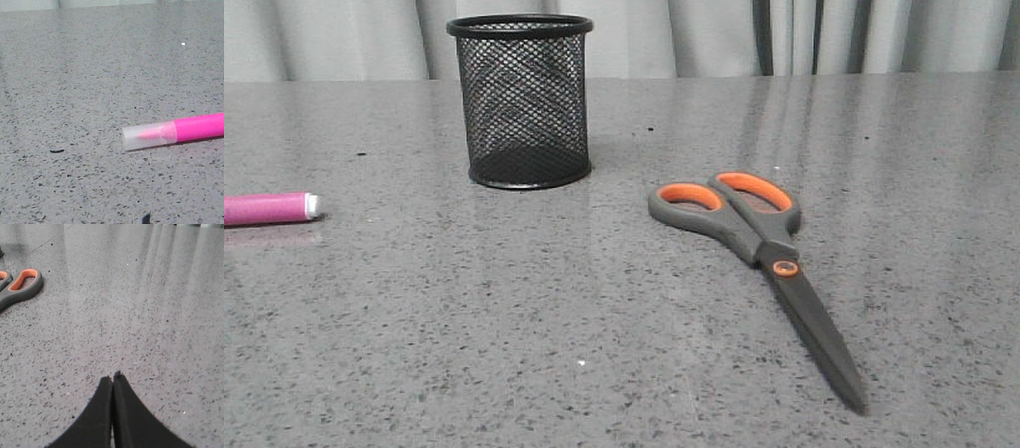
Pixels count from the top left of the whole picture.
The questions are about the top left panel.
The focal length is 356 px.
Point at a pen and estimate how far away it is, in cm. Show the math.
Pixel: (220, 125)
Edge pixels: (214, 113), (217, 138)
Apparent size = √((217 - 214)² + (138 - 113)²) = 25 px
Real size ≈ 1.6 cm
Distance from the camera = focal length · real size / apparent size = 356 · 1.6 / 25 = 22.8 cm
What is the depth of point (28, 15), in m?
0.538
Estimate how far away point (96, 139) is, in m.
0.250
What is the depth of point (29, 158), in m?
0.234
